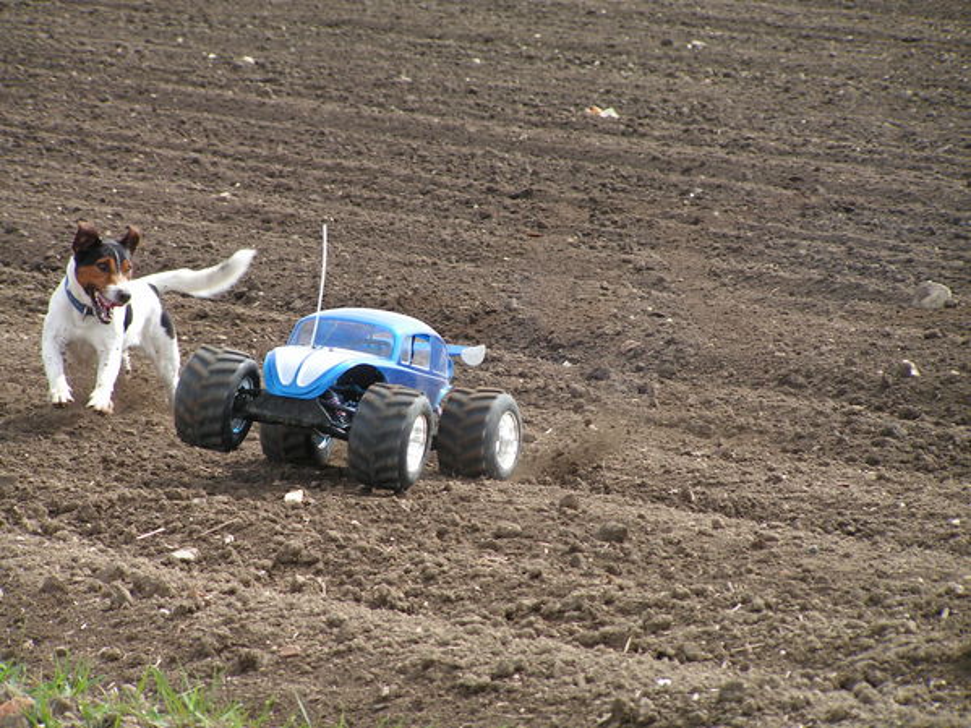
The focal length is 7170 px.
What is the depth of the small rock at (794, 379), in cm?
1529.7
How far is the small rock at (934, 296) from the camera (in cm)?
1457.9
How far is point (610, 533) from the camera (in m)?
10.912
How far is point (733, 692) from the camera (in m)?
10.614
